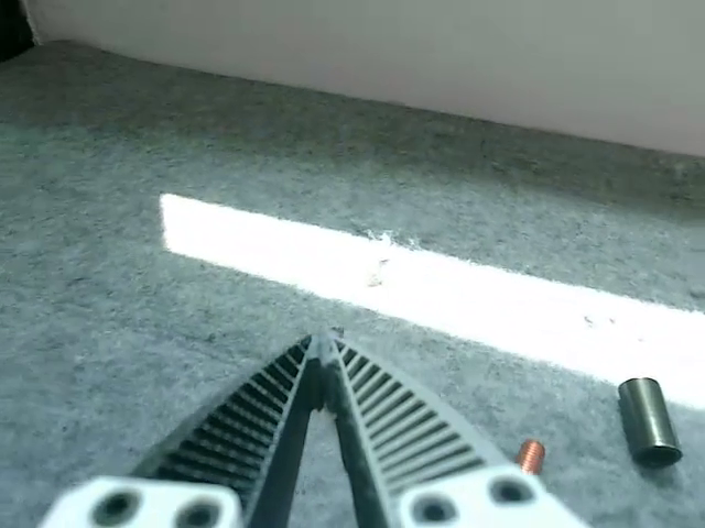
Depth order question: does the spot at pixel (x=436, y=361) come after the spot at pixel (x=247, y=35) going away from the camera?
Answer: no
How far does the spot at pixel (x=350, y=255) sit from the spot at pixel (x=166, y=273)? Report lengths in millimetres.
Answer: about 107 millimeters
The spot at pixel (x=247, y=35) and the spot at pixel (x=552, y=281): distance? Report lengths in millimetres.
Answer: about 345 millimeters
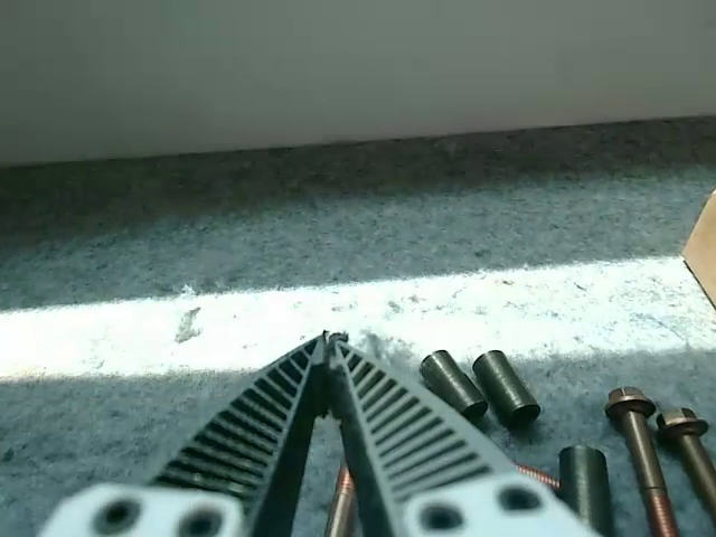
Depth order question: does the spot at pixel (x=533, y=446) come after the spot at pixel (x=385, y=488) going away from the camera?
Answer: yes
How far does the spot at pixel (x=533, y=446) sit from the spot at pixel (x=632, y=498)? Report lengths in millimetres.
Answer: about 42 millimeters
The spot at pixel (x=385, y=488) and the spot at pixel (x=298, y=305): distance? Report lengths in millimetres.
Answer: about 222 millimeters
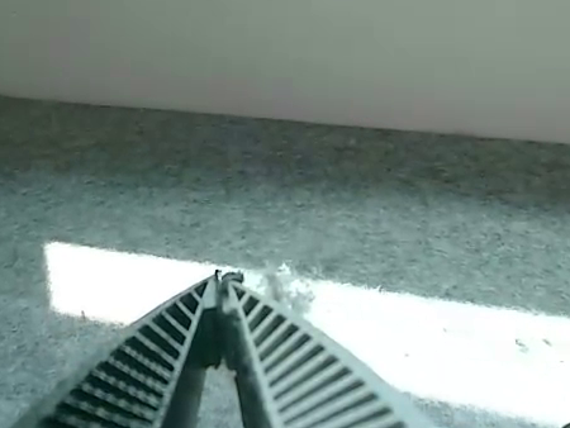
Depth order question: does the spot at pixel (x=39, y=377) come after the spot at pixel (x=5, y=276) going away from the camera?
Answer: no
How far does the spot at pixel (x=142, y=139) sit from the spot at pixel (x=304, y=167)? Report lengths in millimetres.
Answer: about 135 millimeters
The spot at pixel (x=39, y=377) and the spot at pixel (x=5, y=276): distance? Report lengths in millimetres.
Answer: about 83 millimeters
